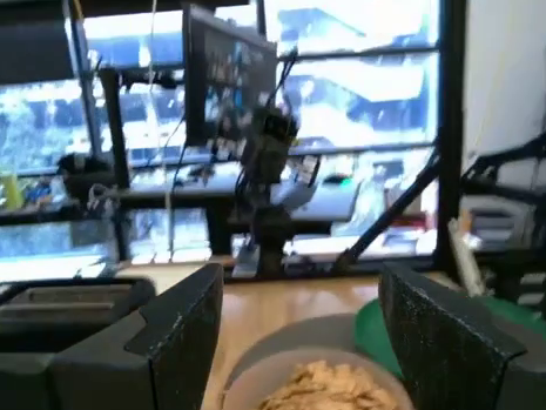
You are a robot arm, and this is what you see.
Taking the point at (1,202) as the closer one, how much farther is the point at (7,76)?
~1.00 m
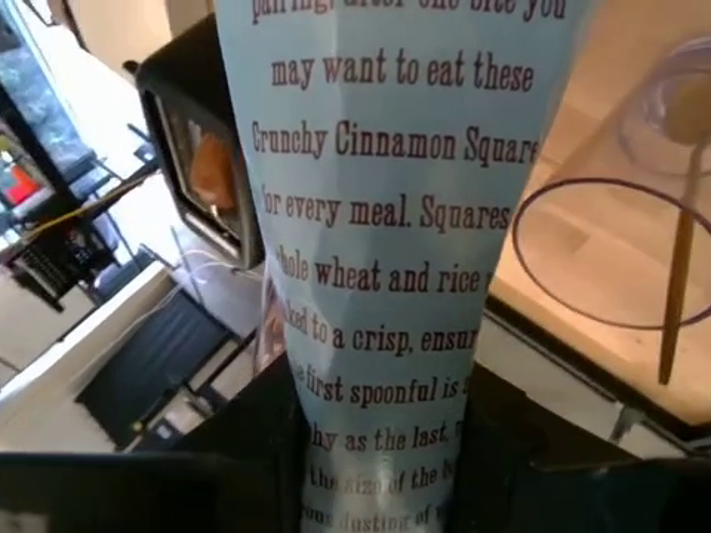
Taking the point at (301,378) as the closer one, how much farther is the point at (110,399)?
~3.69 m
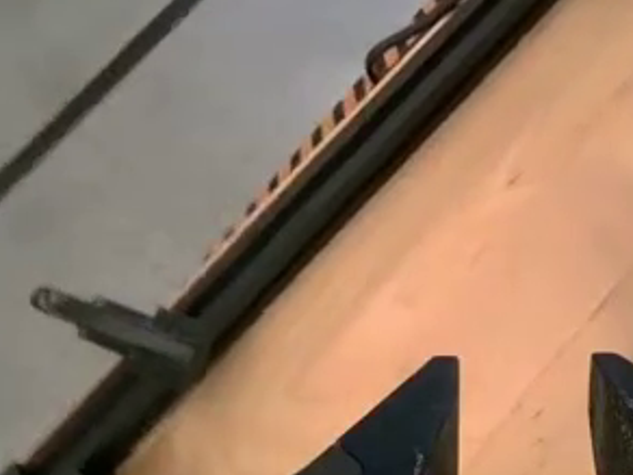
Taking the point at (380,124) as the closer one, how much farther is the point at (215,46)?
~1.31 m
